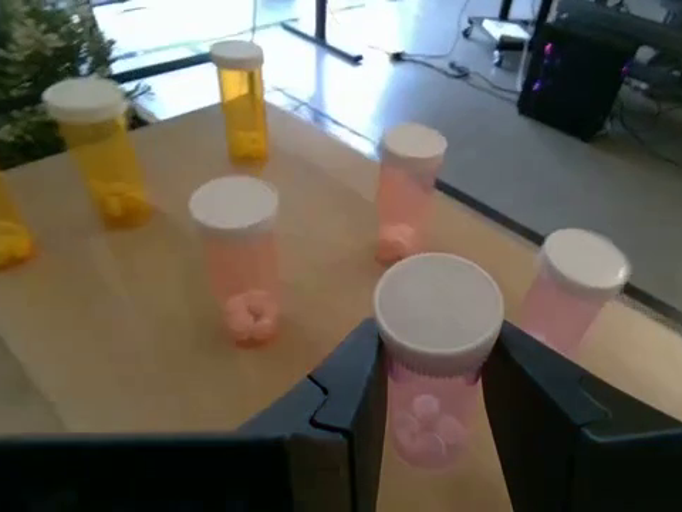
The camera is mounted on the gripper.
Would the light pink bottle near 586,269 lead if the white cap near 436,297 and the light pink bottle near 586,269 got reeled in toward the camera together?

no

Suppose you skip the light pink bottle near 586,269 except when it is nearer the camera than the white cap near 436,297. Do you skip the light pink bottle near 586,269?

yes

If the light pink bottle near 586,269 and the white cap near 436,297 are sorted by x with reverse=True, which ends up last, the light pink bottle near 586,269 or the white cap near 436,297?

the white cap

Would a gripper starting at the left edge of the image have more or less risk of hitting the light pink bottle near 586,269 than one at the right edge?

less

